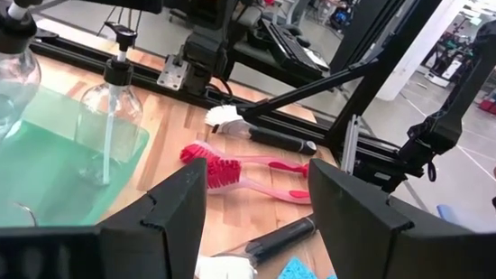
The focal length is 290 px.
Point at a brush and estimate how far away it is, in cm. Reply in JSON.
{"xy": [223, 119], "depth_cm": 58.7}
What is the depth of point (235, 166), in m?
0.45
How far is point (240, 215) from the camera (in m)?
0.44
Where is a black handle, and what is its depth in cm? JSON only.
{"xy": [269, 137], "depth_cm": 62.3}
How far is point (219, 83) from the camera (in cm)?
76.8
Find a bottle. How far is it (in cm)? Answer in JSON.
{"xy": [110, 106], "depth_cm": 34.4}
